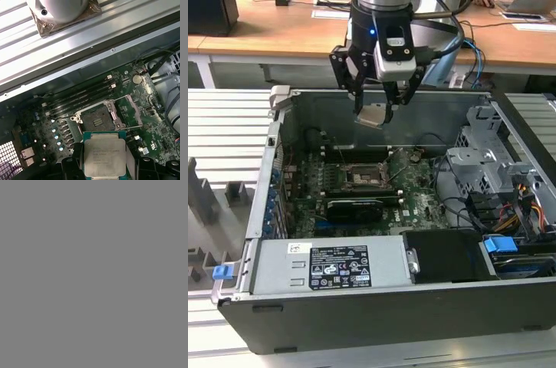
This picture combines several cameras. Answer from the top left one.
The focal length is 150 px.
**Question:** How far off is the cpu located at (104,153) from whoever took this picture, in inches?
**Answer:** Approx. 5.9 inches

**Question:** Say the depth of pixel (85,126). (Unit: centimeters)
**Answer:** Approx. 31.3 centimeters

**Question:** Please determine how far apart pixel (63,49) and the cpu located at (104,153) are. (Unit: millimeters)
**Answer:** Approx. 274 millimeters

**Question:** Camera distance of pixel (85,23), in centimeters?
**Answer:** Approx. 36.0 centimeters

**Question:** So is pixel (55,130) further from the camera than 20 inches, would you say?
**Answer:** No

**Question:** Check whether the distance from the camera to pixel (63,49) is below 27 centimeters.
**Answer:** No

